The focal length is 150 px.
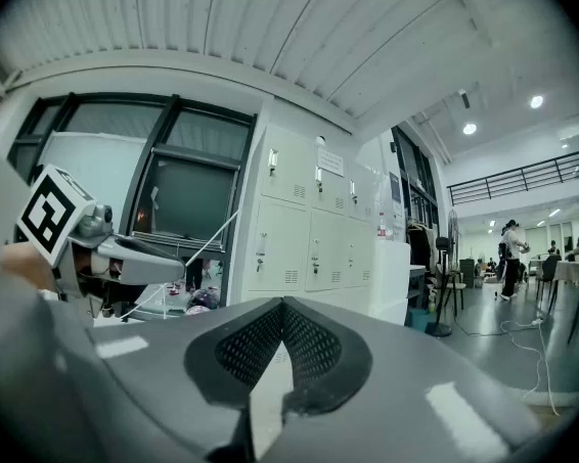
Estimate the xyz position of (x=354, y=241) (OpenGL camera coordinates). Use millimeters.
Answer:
(419, -68, -962)

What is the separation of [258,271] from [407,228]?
2.475 m

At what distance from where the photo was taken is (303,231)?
79.9cm

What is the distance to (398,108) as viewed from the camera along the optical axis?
3.731 ft

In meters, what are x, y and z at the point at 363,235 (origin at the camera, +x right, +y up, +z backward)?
(0.509, -0.031, -1.011)

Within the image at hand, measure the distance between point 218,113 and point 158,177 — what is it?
967mm

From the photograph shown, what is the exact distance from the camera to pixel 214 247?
1239mm

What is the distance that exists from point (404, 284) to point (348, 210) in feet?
2.912

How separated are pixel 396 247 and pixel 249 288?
3.667 feet

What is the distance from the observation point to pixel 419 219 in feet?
10.307

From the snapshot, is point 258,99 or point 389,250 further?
point 258,99

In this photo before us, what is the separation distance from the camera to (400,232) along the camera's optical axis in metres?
2.043

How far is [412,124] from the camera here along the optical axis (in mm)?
3107

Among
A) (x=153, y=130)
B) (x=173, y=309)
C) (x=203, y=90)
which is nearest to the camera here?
(x=153, y=130)

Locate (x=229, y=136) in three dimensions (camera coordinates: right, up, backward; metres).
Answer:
(-0.657, 1.047, -1.461)

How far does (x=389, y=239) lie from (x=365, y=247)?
39.0 cm

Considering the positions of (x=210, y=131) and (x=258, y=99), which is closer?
(x=258, y=99)

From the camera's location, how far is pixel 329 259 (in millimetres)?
863

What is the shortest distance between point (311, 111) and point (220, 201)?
4.748 feet

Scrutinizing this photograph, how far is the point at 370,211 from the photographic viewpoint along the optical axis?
107.1 centimetres

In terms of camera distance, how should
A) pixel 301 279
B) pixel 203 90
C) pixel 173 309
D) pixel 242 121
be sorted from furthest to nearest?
pixel 242 121 → pixel 173 309 → pixel 203 90 → pixel 301 279

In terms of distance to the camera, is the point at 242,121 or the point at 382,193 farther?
the point at 242,121

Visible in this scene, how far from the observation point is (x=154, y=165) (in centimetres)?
107.4
